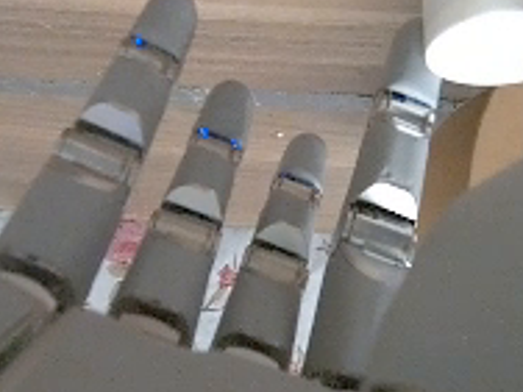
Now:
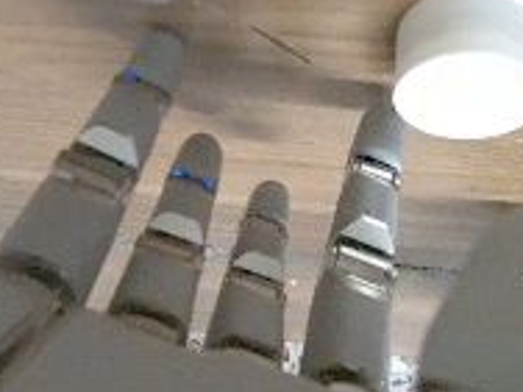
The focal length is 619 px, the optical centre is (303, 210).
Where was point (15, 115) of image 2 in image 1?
out of view
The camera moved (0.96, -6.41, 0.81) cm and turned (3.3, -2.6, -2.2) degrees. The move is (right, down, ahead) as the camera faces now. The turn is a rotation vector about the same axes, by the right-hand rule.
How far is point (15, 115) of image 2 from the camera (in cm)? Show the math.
In image 1: out of view, so can't triangulate
Depth by eye ~ 23.5 cm
